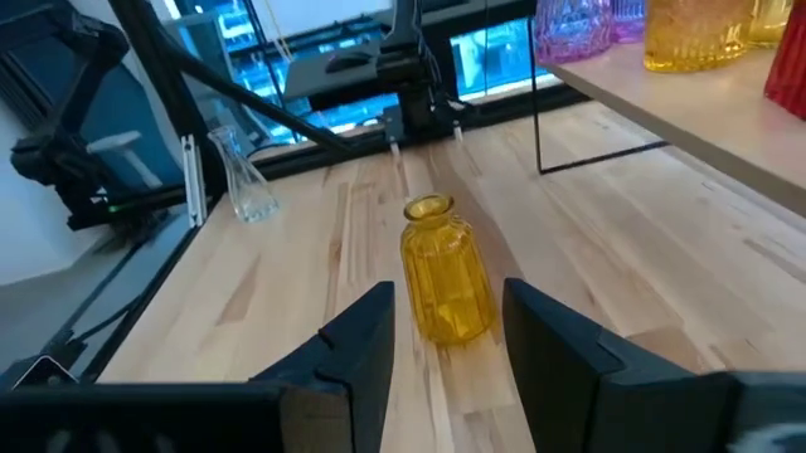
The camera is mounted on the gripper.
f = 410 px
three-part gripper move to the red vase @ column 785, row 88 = Right 18.1 centimetres, up 4.9 centimetres, forward 12.4 centimetres
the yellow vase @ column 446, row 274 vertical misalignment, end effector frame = Down 7.6 centimetres
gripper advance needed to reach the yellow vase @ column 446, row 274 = 16.1 centimetres
